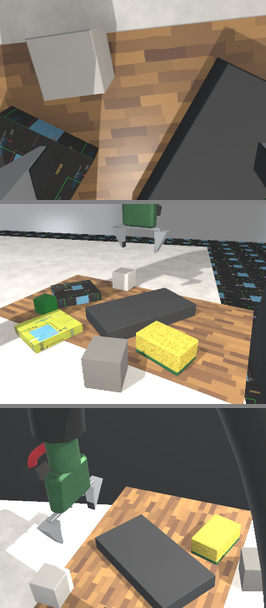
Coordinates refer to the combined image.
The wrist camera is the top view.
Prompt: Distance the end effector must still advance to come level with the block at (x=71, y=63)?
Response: roughly 8 centimeters

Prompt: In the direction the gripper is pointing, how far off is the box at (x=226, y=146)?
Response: roughly 9 centimeters

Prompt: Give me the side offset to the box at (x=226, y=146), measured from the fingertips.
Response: 7 centimeters to the right

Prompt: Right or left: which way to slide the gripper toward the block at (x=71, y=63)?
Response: left

